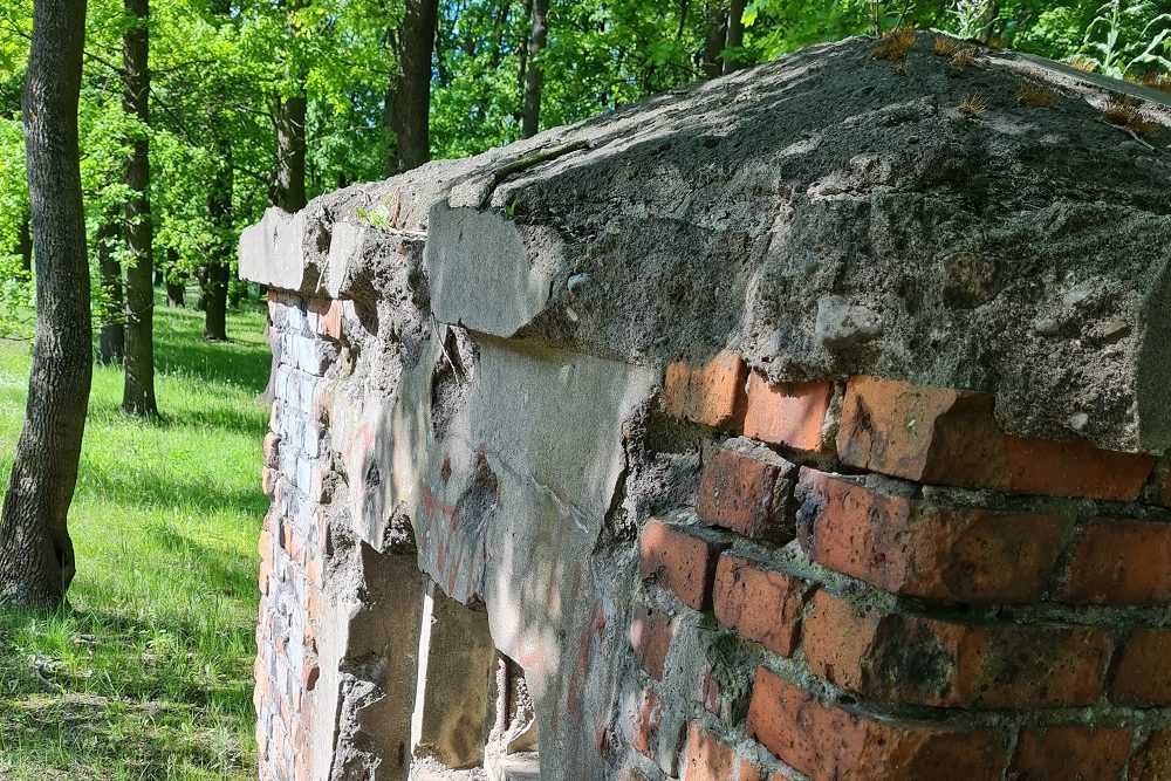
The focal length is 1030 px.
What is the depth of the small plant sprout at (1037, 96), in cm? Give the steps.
Endpoints: (1016, 91), (1058, 99)
Real size ≈ 6.5 cm
Apparent size = √((1058 − 1016)² + (99 − 91)²) = 43 px
Distance from the camera = focal length × real size ÷ apparent size = 1030 × 6.5 ÷ 43 = 155.7 cm
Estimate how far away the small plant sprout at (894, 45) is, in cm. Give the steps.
Endpoints: (872, 56), (916, 33)
Real size ≈ 9.1 cm
Apparent size = √((916 − 872)² + (56 − 33)²) = 50 px
Distance from the camera = focal length × real size ÷ apparent size = 1030 × 9.1 ÷ 50 = 187.5 cm
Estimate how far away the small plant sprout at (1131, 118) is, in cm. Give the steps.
Endpoints: (1105, 102), (1158, 129)
Real size ≈ 8.7 cm
Apparent size = √((1158 − 1105)² + (129 − 102)²) = 59 px
Distance from the camera = focal length × real size ÷ apparent size = 1030 × 8.7 ÷ 59 = 151.9 cm
